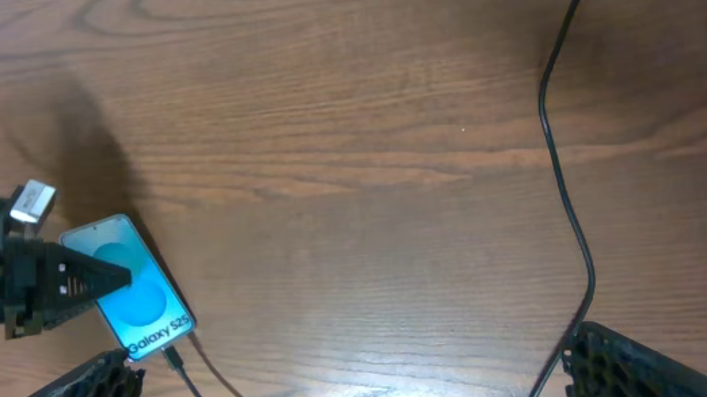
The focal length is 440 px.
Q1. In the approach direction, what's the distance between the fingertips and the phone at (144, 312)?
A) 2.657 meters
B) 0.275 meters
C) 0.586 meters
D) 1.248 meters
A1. B) 0.275 meters

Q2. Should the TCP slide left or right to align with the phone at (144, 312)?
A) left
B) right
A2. A) left

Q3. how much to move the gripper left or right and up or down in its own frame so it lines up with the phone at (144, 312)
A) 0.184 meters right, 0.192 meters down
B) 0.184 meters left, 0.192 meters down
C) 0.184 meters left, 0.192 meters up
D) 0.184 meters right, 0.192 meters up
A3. B) 0.184 meters left, 0.192 meters down

